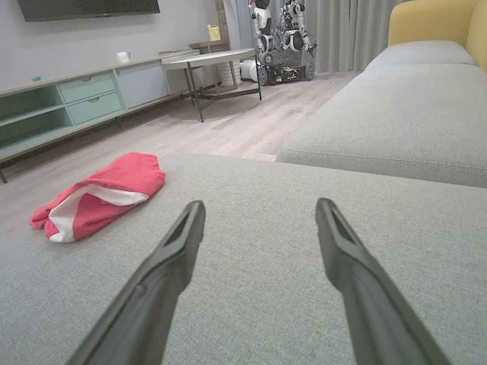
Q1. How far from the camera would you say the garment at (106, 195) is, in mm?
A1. 398

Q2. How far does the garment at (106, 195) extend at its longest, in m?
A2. 0.207

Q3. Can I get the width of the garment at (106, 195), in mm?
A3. 70

